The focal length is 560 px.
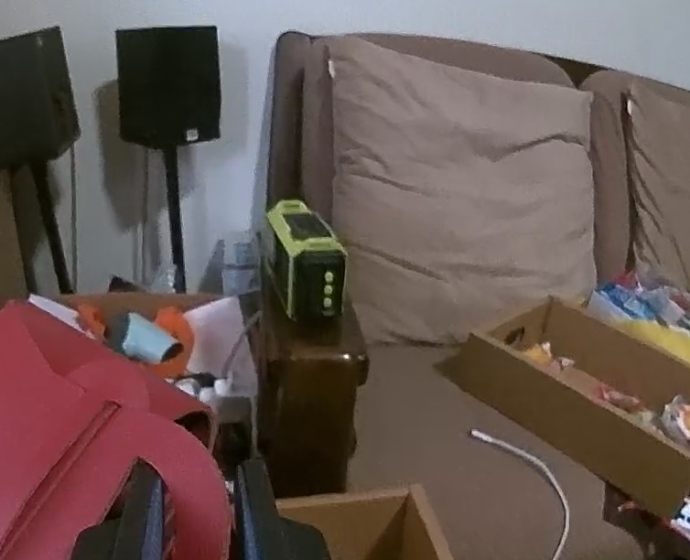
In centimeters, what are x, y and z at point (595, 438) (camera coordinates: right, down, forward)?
(31.7, 18.0, 62.5)

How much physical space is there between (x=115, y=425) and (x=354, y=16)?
3.833 ft

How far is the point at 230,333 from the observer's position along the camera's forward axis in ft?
2.76

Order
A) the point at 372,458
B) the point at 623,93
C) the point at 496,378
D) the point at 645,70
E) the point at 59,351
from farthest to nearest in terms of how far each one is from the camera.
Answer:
the point at 645,70
the point at 623,93
the point at 496,378
the point at 372,458
the point at 59,351

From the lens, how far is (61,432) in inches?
4.69

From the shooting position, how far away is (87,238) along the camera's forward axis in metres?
1.15

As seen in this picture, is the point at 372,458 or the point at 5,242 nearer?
the point at 372,458

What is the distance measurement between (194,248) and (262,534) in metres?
1.19

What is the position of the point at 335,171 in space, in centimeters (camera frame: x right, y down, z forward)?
(-1.2, -18.2, 94.5)

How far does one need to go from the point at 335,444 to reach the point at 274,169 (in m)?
0.73

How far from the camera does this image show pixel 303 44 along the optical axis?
1.07 metres

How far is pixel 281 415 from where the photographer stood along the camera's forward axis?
1.717ft

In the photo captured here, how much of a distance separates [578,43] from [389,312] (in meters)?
0.90

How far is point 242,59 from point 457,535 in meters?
0.97

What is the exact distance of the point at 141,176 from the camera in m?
1.14

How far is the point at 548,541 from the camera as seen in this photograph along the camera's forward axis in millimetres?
561

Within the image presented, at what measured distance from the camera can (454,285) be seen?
0.90m

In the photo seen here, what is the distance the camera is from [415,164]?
2.984 feet

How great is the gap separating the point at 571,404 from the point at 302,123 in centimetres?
71.1

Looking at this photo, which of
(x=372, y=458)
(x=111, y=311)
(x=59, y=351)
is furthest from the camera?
(x=111, y=311)

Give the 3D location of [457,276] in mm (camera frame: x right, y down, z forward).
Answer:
(182, -7, 897)

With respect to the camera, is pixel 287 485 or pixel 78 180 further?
pixel 78 180

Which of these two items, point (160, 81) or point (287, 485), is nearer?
point (287, 485)
